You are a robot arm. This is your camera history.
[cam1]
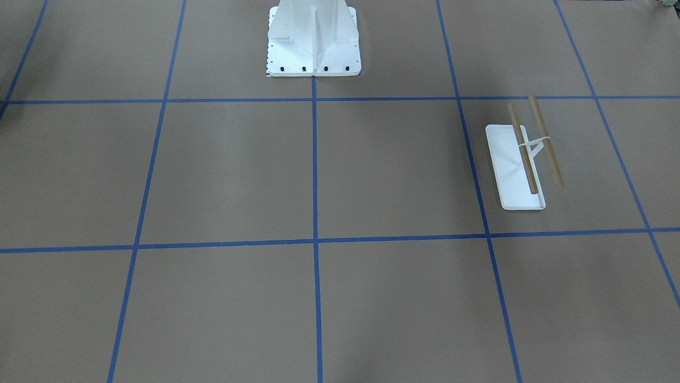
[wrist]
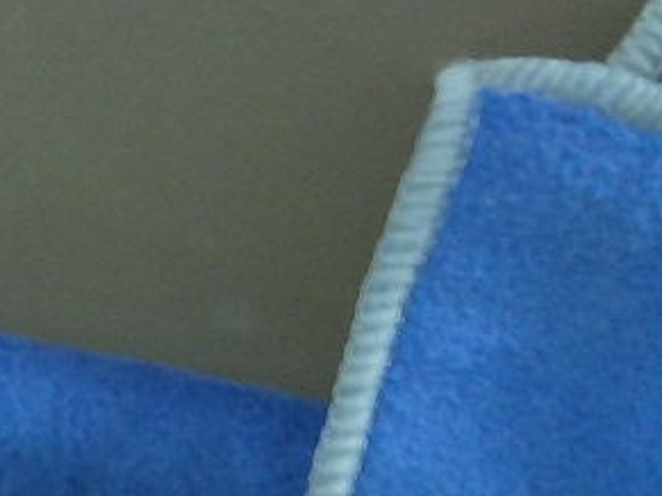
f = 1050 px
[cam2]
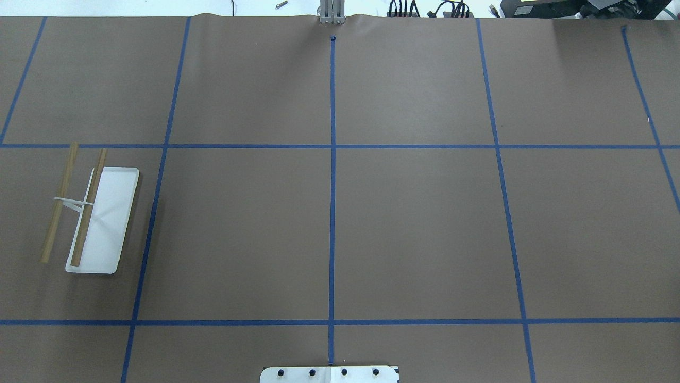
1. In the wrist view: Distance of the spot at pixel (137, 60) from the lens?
I'd estimate 14.6 cm.
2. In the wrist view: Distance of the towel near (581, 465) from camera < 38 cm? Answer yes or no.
Yes
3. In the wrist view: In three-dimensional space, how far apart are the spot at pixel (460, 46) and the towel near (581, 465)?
Best guess: 6.2 cm.
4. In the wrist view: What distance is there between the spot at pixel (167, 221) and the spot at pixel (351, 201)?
Best guess: 2.7 cm.
